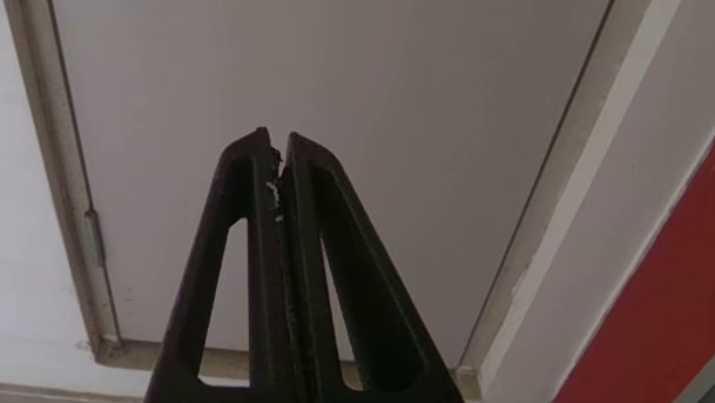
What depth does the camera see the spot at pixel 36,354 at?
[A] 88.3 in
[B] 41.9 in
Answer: B
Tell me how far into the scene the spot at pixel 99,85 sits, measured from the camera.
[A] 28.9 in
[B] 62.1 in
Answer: A
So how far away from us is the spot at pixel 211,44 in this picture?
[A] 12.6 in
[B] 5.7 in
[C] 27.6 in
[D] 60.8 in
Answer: C
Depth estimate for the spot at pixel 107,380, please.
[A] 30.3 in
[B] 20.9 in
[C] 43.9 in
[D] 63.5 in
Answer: C
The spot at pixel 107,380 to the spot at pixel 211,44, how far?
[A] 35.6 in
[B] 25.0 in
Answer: B
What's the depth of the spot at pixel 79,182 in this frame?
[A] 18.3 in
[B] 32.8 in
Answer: B
